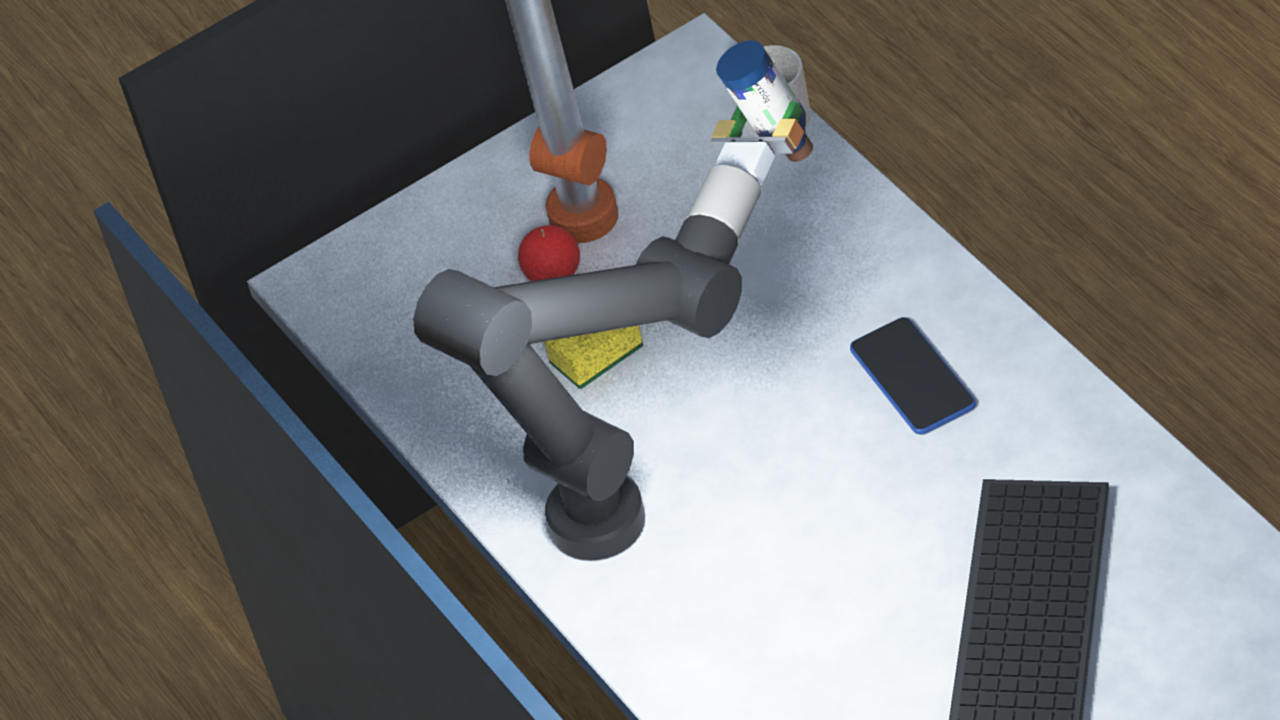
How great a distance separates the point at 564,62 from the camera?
4287 millimetres

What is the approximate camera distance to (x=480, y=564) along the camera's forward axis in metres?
5.102

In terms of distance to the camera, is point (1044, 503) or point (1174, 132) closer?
point (1044, 503)

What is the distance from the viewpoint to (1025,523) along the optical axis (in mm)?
4067

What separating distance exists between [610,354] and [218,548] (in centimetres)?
105.3

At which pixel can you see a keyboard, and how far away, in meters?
(1030, 601), 4.003 meters

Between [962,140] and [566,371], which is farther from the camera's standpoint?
[962,140]

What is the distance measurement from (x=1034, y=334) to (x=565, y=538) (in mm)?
556

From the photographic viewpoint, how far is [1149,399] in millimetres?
5107

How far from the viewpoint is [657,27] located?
571.5cm

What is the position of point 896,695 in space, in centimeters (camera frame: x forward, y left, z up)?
(397.0, -25.5, -33.4)

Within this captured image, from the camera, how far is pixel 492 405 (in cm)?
431.4

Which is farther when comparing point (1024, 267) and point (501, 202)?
point (1024, 267)

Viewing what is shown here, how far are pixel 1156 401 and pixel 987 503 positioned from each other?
1056mm

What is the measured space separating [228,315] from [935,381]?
0.969 metres

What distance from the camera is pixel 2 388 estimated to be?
544.5 cm

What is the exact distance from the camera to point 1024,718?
12.812 ft

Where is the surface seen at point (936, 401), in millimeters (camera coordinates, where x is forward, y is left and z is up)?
(4207, -313, -44)

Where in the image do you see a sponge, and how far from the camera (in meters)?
(592, 353), 4.288 meters
